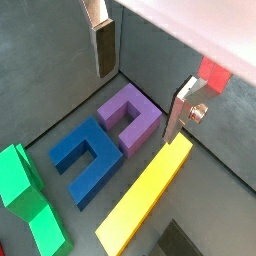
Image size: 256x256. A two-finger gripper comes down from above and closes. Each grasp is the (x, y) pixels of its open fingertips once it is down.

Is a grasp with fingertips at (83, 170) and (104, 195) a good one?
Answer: Yes

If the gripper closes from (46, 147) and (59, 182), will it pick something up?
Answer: No

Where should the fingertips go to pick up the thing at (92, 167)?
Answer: [[88, 160], [111, 138]]

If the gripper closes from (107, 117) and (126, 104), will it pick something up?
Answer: No

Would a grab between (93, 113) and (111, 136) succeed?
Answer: No

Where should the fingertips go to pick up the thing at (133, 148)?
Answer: [[129, 119], [154, 145]]

